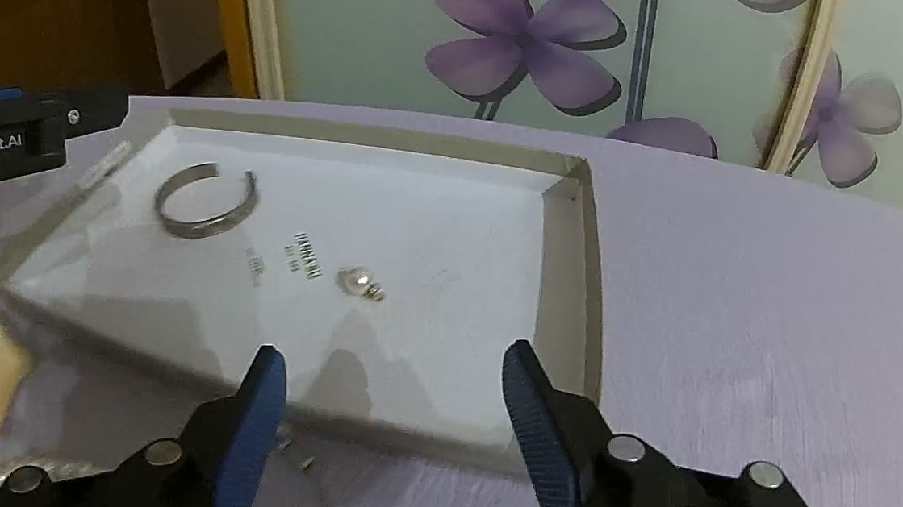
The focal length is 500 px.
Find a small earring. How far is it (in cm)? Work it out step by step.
Position in the image: (357, 281)
Edges: (340, 272), (385, 295)
Apparent size = √((385 − 340)² + (295 − 272)²) = 51 px
Physical size ≈ 2.5 cm
Depth = focal length × physical size / apparent size = 500 × 2.5 / 51 = 24.5 cm
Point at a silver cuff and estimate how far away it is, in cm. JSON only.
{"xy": [192, 230], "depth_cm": 26.7}
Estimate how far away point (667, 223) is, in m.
0.275
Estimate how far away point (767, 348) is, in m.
0.197
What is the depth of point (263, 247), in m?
0.260
